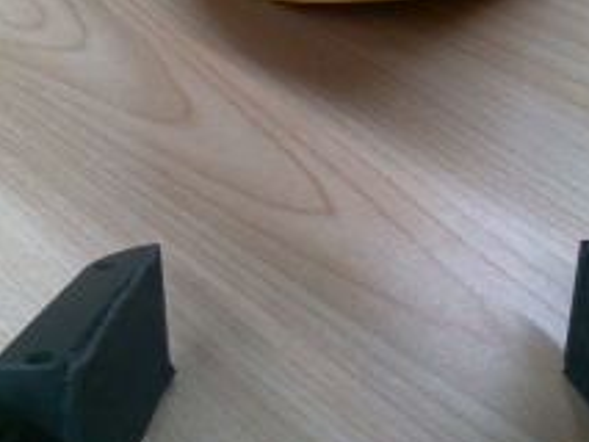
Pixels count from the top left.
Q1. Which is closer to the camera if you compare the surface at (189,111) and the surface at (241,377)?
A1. surface at (241,377)

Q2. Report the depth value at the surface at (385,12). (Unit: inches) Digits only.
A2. 6.0

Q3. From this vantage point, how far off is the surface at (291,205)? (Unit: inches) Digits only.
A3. 4.9

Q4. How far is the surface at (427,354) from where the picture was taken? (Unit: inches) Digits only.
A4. 4.2

